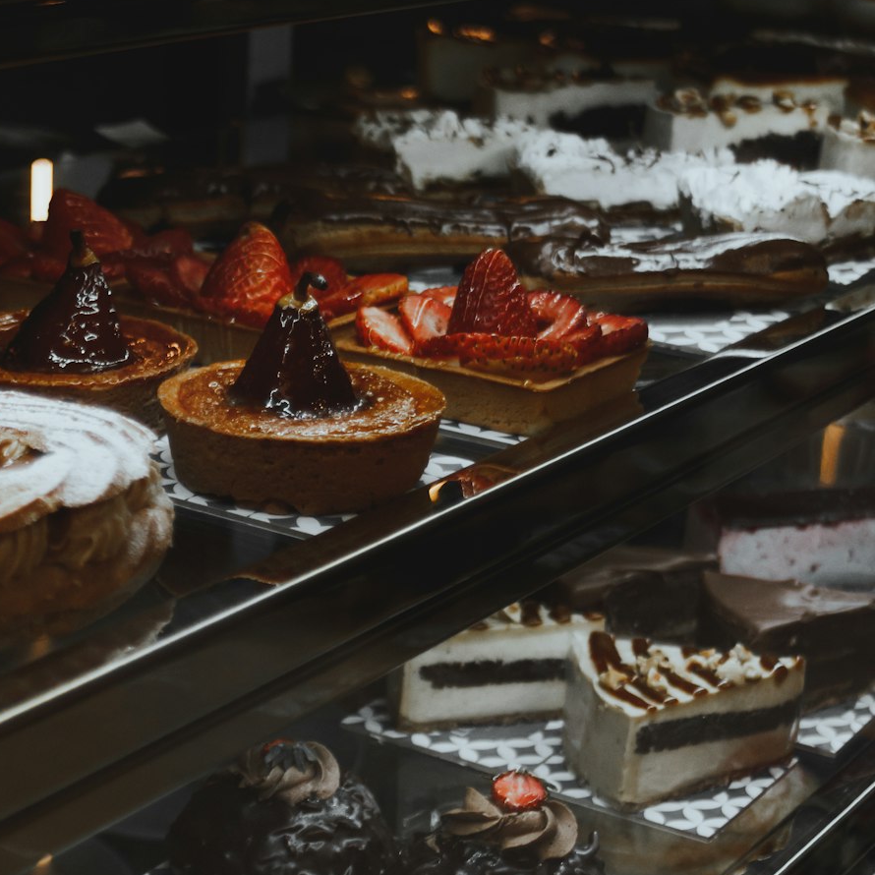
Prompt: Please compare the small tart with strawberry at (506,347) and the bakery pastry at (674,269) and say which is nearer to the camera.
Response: It's the small tart with strawberry.

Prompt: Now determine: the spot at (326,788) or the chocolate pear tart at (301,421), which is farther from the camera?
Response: Looks like the spot at (326,788).

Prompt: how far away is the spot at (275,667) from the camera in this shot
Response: It's about 597 millimeters away.

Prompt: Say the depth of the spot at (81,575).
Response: Estimated at 582 millimeters.

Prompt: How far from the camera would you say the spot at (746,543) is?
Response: The depth is 1224 millimeters.

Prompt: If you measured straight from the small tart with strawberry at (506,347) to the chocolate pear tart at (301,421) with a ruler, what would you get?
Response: It's about 97 millimeters.

